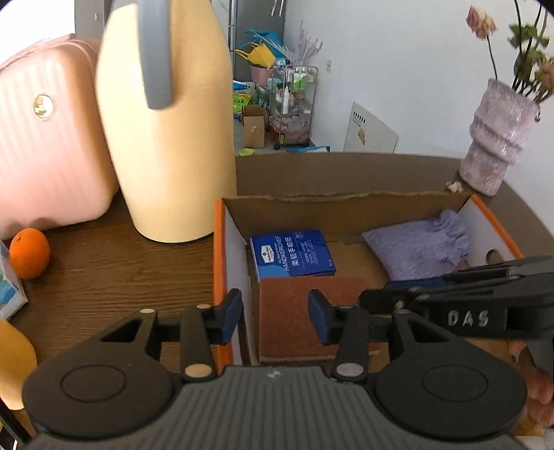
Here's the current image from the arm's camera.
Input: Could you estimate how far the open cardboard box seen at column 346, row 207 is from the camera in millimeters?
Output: 265 mm
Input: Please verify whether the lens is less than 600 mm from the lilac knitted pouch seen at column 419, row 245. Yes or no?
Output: yes
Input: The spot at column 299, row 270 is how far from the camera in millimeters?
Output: 234 mm
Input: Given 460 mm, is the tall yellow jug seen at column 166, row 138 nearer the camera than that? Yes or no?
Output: yes
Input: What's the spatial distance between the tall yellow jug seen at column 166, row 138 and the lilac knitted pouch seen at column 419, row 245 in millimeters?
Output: 274 mm
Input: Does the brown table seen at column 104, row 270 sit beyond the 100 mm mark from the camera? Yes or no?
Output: yes
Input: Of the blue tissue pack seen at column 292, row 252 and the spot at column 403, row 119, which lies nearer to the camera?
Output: the blue tissue pack seen at column 292, row 252
